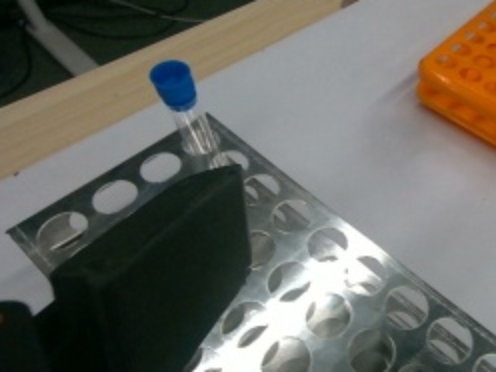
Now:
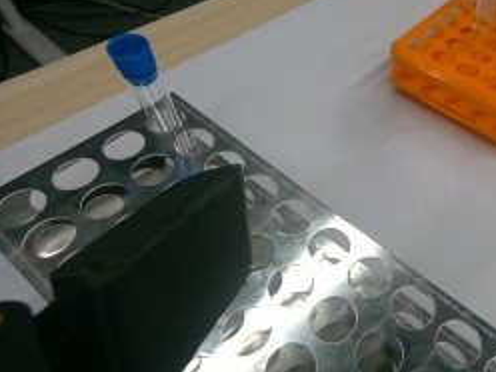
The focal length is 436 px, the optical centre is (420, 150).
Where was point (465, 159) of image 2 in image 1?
[491, 177]
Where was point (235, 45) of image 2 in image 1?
[261, 58]
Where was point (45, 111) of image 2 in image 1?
[76, 122]
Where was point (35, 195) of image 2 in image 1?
[75, 216]
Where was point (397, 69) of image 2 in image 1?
[423, 85]
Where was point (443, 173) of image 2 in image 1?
[469, 192]
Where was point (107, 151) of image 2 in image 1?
[144, 173]
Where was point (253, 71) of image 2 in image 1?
[279, 84]
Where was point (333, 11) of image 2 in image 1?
[357, 23]
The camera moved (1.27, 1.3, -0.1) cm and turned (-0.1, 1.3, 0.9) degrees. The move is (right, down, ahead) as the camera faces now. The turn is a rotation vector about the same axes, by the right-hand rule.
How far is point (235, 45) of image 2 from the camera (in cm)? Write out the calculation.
Same point in image 1: (261, 58)
Lens distortion: small
With the camera's turn undone = (261, 58) rotated by (0.1, -1.3, -0.9) degrees = (248, 59)
Shift in y = 59 - 45 = 14 px
Pixels from centre = 59 - 150 = -91 px
Depth = (focal length · move down - pixels from centre · move ahead) / shift = (436 · 1.3 - (-91) · (-0.1)) / 14 = (566.8 - 9.1) / 14 = 557.7 / 14 = 39.8 cm
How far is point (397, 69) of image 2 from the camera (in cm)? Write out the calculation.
Same point in image 1: (423, 85)
Lens distortion: small
With the camera's turn undone = (423, 85) rotated by (0.1, -1.3, -0.9) degrees = (412, 84)
Shift in x = 412 - 397 = 15 px
Pixels from centre = 412 - 420 = -8 px
Depth = (focal length · move right - pixels from centre · move ahead) / shift = (436 · 1.27 - (-8) · (-0.1)) / 15 = (553.72 - 0.8) / 15 = 552.92 / 15 = 36.9 cm
